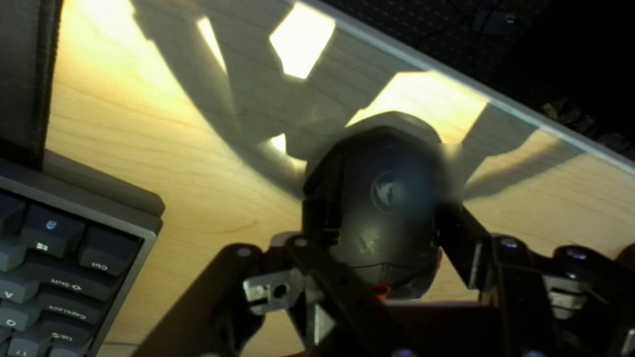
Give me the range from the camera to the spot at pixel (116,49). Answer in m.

0.142 m

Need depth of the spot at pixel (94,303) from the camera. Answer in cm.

18.1 cm

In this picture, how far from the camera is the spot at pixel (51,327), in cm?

18.4 cm

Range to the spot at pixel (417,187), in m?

0.154 m

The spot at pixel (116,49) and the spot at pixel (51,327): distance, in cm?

14.3 cm

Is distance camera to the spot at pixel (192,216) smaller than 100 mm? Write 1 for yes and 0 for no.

0

